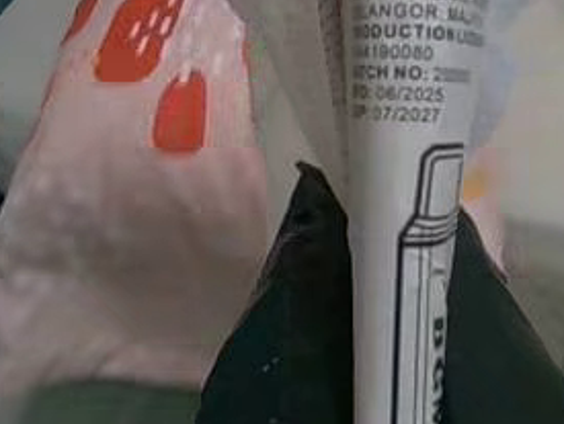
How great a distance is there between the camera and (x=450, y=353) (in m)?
0.068

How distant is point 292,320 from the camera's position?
0.072 metres

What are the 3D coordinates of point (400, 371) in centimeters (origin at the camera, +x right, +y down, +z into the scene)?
(0.9, 1.2, 6.4)

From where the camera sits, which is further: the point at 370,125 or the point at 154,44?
the point at 154,44

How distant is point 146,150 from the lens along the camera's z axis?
56.6 cm

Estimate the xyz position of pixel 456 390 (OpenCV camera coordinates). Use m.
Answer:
(0.013, 0.013, 0.066)

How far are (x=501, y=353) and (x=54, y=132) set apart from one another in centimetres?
57.1

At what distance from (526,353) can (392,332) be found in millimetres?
13

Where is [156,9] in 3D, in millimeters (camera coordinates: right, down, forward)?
(-92, -149, 605)

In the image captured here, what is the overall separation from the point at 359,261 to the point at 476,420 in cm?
1.4

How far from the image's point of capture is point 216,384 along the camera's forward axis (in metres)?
0.071

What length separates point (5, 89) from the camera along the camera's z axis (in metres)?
0.853

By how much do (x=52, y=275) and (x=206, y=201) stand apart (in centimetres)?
16.7

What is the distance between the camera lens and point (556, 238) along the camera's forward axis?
1.968 ft

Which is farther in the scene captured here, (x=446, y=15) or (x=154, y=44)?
(x=154, y=44)

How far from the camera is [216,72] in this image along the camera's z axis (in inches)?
21.87

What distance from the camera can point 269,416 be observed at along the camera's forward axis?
0.212ft

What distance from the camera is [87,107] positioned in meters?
0.594
